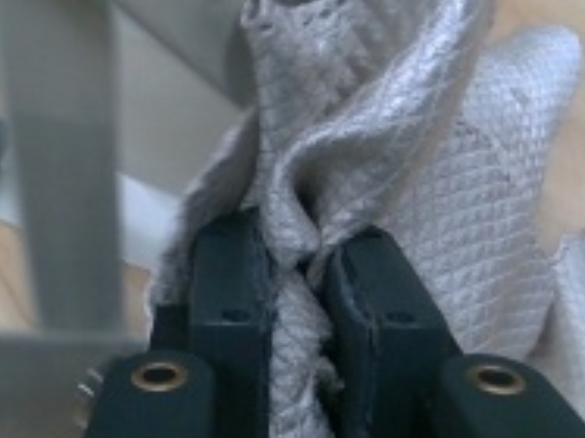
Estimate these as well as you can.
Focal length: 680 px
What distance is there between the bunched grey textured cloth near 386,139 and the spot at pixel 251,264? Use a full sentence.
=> The actual distance between the bunched grey textured cloth near 386,139 and the spot at pixel 251,264 is close to 2.5 centimetres.
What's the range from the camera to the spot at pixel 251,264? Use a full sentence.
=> In camera coordinates, the spot at pixel 251,264 has a depth of 9.0 centimetres.
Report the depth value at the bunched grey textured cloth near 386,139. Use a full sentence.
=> The bunched grey textured cloth near 386,139 sits 9.5 centimetres from the camera.
